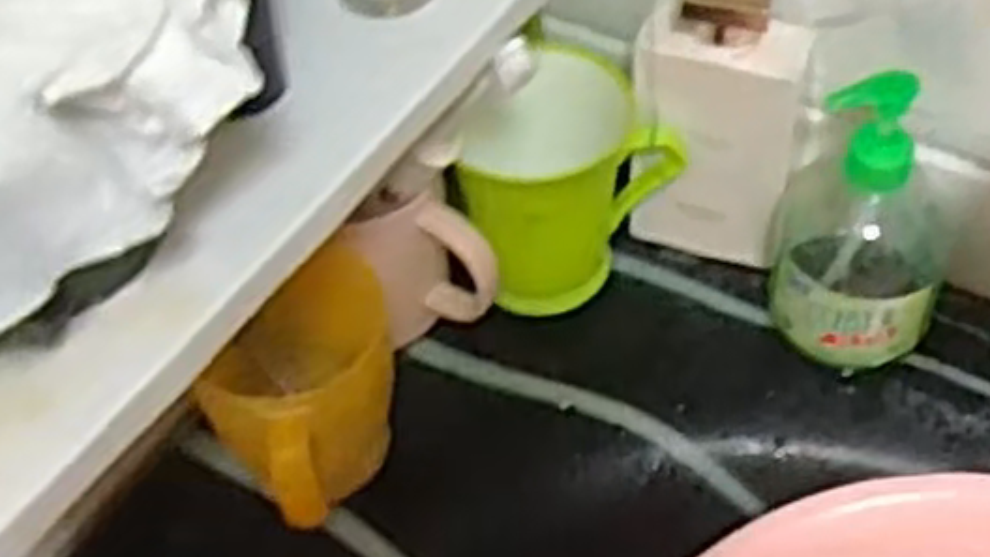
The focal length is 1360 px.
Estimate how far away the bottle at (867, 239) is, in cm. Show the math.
Endpoints: (859, 81), (859, 373)
Physical size ≈ 14.3 cm
Apparent size = 373 - 81 = 292 px
Distance from the camera = focal length · physical size / apparent size = 1360 · 14.3 / 292 = 66.6 cm
